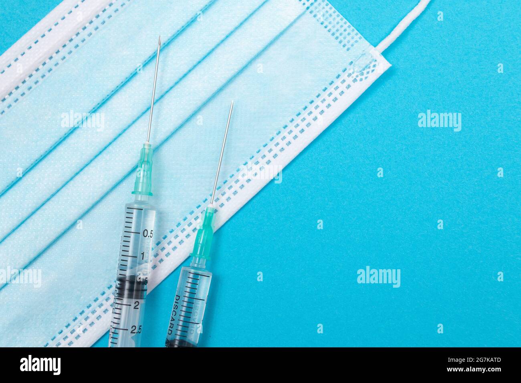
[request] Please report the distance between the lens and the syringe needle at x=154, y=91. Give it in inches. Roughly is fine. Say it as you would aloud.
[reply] seven inches
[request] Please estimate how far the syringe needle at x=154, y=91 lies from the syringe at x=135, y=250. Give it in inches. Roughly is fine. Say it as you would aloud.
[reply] two inches
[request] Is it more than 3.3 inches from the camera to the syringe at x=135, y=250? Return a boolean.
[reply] true
